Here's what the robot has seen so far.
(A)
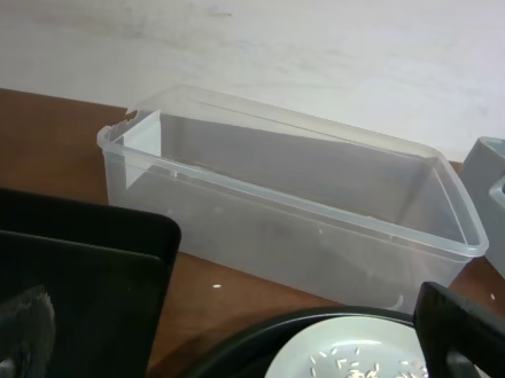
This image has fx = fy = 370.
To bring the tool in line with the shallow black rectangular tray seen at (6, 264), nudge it left.
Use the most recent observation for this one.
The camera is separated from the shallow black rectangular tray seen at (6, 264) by 29.5 cm.
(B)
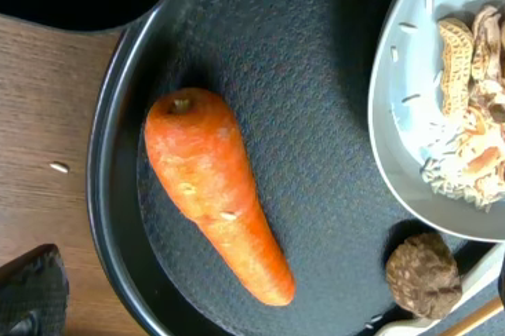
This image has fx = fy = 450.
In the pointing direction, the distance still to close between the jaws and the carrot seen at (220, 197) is 5.7 cm.
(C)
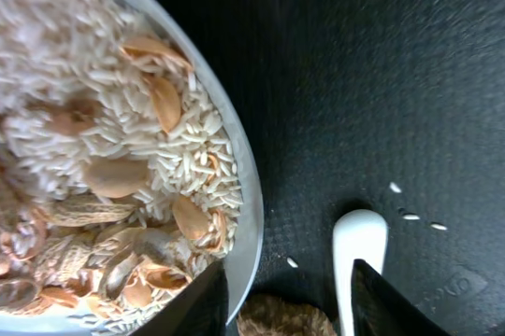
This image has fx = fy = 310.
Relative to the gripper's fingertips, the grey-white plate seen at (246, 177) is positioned 1.4 cm left, 2.4 cm up and 2.1 cm forward.
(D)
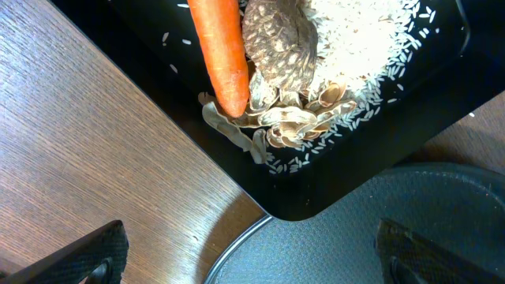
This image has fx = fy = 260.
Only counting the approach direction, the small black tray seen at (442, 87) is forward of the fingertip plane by 9.4 cm.
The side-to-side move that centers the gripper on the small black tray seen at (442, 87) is 12.4 cm right.
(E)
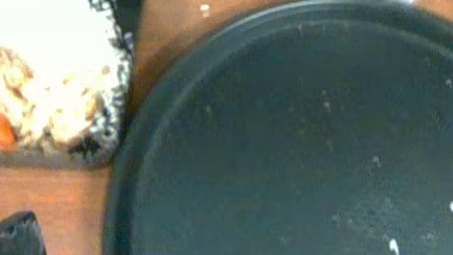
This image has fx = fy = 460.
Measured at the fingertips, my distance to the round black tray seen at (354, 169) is 25.6 cm.
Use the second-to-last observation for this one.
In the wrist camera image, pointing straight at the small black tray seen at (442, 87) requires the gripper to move up.
